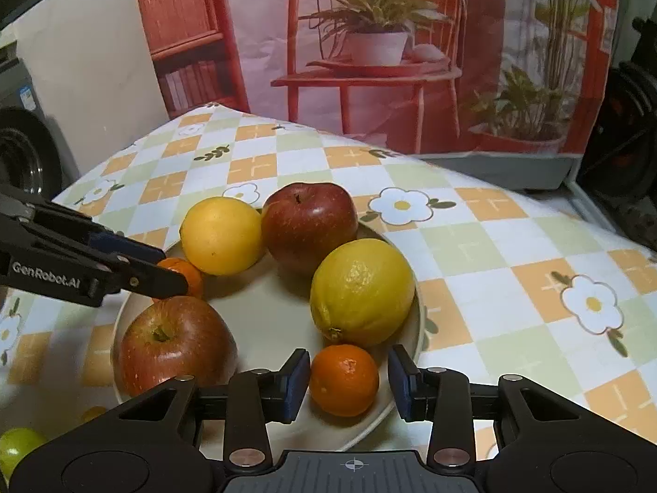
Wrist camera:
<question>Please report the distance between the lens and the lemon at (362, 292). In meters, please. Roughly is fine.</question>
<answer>0.17 m, roughly.</answer>
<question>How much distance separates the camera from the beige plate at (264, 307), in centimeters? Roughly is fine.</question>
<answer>Somewhere near 22 cm.</answer>
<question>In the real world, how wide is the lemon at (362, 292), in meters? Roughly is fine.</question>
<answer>Around 0.05 m, I'd say.</answer>
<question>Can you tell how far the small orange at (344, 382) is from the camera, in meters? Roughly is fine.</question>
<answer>It's 0.15 m away.</answer>
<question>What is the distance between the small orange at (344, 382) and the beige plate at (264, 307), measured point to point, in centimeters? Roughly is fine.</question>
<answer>Approximately 9 cm.</answer>
